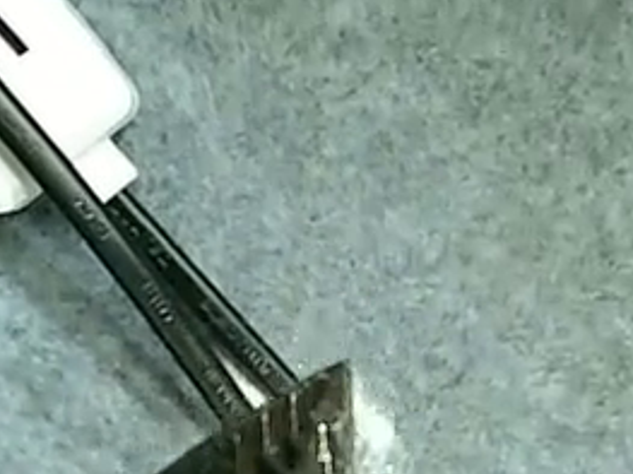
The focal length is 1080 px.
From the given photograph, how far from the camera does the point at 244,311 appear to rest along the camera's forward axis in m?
0.18

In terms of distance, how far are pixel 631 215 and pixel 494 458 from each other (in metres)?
0.05

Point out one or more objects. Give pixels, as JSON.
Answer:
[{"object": "black cable", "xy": [155, 299]}]

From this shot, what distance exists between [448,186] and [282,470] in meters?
0.08

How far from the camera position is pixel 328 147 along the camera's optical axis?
17.6 cm

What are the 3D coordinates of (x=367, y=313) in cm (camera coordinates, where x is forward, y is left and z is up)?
(17.8, -0.8, -1.3)

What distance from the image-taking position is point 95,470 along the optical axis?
178 millimetres

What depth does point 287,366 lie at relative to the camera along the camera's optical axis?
6.97 inches

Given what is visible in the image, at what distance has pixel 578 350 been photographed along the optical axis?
0.588 feet

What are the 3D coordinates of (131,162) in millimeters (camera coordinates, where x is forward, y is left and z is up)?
(176, 29, 12)

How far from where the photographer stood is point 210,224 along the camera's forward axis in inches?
6.94

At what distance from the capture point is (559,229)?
0.18m

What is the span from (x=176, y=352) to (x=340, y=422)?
5.4cm

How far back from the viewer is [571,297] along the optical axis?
179mm

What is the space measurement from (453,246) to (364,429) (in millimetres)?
34
